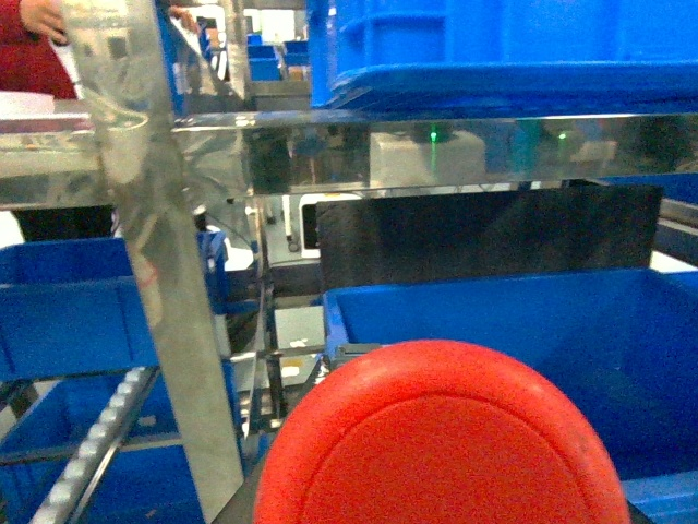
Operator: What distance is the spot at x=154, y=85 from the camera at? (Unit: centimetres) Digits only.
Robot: 19
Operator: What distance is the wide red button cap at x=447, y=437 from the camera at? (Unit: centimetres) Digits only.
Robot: 6
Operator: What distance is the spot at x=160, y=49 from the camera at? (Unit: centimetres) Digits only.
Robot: 19
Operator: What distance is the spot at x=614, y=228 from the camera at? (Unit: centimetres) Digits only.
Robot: 61
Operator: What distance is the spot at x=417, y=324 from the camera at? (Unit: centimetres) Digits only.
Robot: 60
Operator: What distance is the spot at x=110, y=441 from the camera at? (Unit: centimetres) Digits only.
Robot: 61
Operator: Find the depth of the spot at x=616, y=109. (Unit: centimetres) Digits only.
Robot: 30
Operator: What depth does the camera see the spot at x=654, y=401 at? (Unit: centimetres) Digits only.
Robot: 61
